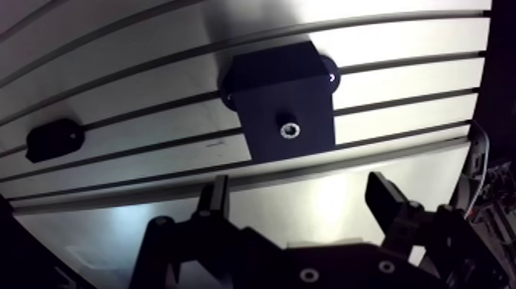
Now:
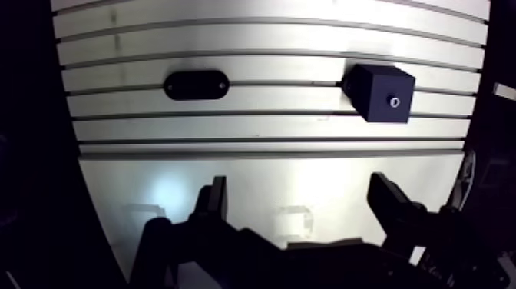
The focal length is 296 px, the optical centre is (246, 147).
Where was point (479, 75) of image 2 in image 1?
[488, 21]
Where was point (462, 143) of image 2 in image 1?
[467, 128]
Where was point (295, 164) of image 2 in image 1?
hidden
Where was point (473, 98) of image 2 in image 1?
[480, 60]
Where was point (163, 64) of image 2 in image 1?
[20, 123]
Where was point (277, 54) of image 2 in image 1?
[115, 78]
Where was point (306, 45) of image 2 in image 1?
[143, 55]
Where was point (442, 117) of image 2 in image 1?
[426, 100]
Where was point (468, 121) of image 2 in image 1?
[475, 96]
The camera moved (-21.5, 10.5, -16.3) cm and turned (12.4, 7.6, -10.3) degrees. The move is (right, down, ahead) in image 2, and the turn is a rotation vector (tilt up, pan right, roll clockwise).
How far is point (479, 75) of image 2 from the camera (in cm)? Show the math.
Same point in image 1: (488, 21)
Lens distortion: too large to triangulate
Depth by eye ≈ 43.8 cm
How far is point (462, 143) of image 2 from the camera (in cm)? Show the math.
Same point in image 1: (467, 128)
Lens distortion: too large to triangulate
Depth by eye ≈ 50.8 cm
